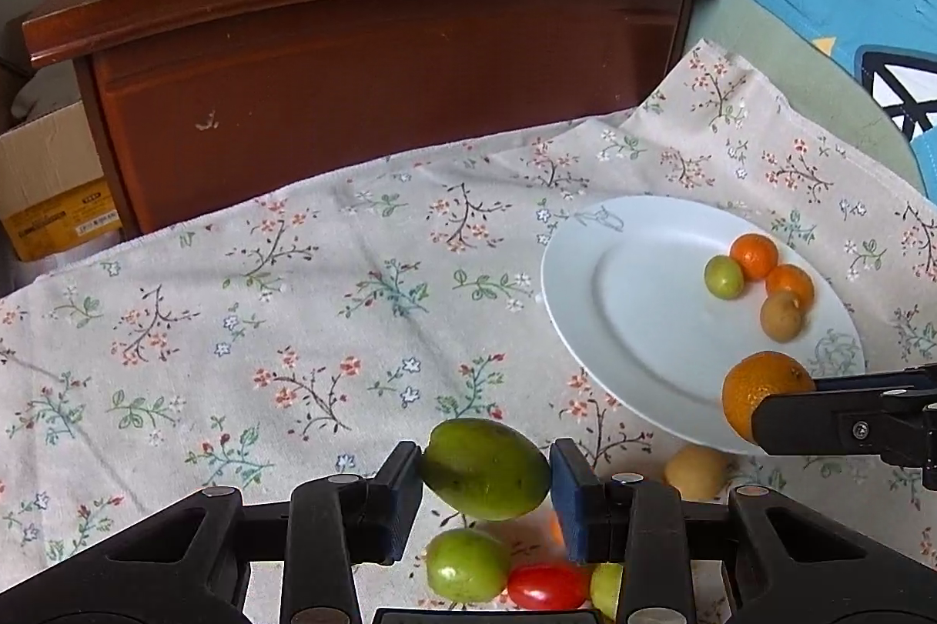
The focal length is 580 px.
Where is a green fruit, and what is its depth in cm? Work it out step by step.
Location: (482, 466)
Endpoints: (470, 516), (502, 424)
Span in pixels = √((502 − 470)² + (516 − 424)²) = 97 px
True span ≈ 2.6 cm
Depth = focal length × true span / span in pixels = 580 × 2.6 / 97 = 15.5 cm
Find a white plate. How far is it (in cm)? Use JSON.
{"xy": [632, 307], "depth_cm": 31.9}
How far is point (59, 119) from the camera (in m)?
0.344
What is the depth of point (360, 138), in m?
0.373
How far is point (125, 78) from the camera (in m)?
0.259
